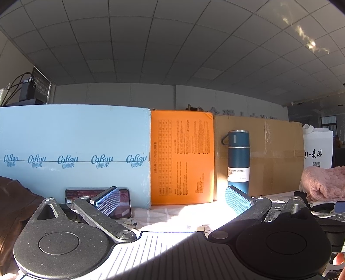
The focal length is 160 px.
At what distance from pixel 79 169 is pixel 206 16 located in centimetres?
222.9

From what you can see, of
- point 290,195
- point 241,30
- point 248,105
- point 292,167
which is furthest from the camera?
point 248,105

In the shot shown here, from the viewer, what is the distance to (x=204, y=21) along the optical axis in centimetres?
173.8

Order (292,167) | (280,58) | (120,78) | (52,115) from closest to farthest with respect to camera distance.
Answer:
(52,115), (292,167), (280,58), (120,78)

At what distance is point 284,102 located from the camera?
4.53 meters

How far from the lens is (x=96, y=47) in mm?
2221

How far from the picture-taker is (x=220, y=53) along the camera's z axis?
8.347ft

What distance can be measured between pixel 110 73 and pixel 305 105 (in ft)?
19.89

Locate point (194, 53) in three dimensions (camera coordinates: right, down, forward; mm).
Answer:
(396, -1558, 2622)

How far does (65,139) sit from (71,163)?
5.7 cm

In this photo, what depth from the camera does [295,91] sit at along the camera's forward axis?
357.0 cm

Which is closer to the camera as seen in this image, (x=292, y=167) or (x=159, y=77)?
(x=292, y=167)

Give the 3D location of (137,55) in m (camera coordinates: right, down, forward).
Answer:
(-0.635, -1.551, 2.636)

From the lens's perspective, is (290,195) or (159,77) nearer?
(290,195)

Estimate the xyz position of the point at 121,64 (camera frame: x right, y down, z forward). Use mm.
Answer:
(-1029, -1533, 2917)

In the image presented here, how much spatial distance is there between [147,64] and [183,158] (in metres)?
3.06

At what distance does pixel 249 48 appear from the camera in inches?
88.74

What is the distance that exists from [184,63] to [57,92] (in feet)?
10.63

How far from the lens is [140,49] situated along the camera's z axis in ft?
8.11

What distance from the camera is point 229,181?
0.42 m

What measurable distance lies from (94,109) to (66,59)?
10.231 feet

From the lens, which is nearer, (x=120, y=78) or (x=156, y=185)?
(x=156, y=185)

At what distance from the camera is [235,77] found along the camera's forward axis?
11.375ft
